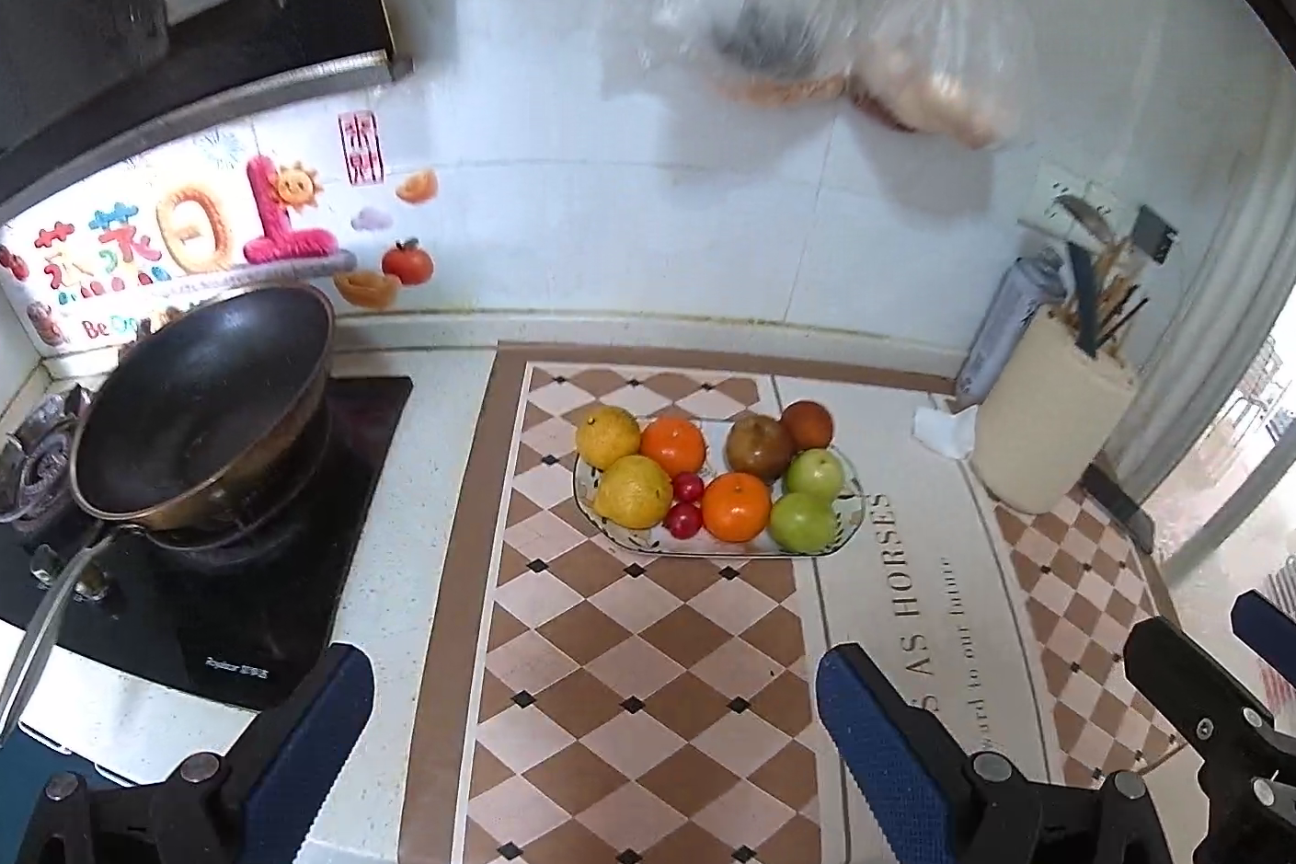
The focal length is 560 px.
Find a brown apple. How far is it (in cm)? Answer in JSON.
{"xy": [759, 443], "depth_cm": 49.8}
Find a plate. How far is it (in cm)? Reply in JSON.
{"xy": [851, 505], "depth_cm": 50.4}
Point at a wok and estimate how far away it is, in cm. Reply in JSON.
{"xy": [207, 406], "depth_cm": 51.5}
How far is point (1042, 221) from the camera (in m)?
0.47
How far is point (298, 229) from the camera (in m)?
0.54
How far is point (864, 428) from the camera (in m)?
0.60
